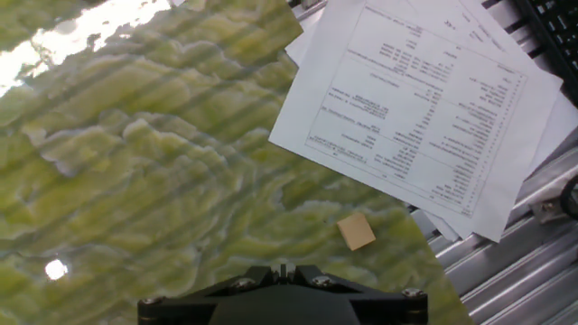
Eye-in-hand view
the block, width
3.2 centimetres

